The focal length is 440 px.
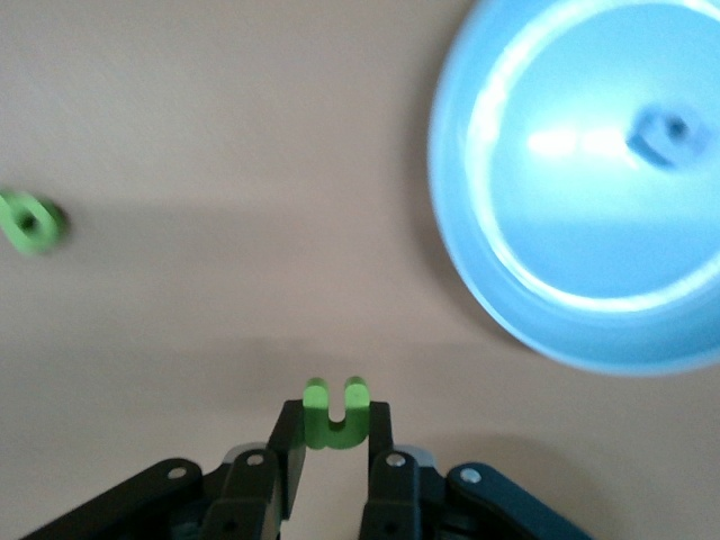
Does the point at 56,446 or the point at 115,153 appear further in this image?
the point at 56,446

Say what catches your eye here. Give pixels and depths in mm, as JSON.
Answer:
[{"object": "blue plate", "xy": [584, 192], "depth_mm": 204}]

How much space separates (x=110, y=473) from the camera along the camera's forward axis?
0.779 feet

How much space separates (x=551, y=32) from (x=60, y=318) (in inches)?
10.61

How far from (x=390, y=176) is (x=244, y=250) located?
0.079m

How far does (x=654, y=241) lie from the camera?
8.25 inches

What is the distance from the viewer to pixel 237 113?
0.652 ft

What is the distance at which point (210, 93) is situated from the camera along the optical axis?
7.75 inches

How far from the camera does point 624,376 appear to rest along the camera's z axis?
230 millimetres

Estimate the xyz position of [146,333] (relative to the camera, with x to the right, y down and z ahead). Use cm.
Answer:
(-11.0, 3.0, 22.1)

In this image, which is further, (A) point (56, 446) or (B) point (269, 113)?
(A) point (56, 446)

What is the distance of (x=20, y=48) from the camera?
7.56 inches

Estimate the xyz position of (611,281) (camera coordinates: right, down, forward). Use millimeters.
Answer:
(122, 3, 214)

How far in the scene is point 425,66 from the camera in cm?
19.6

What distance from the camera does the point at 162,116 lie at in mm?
199

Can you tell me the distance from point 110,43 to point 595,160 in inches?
8.88

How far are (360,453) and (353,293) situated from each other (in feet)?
0.301

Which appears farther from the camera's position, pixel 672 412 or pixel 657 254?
pixel 672 412
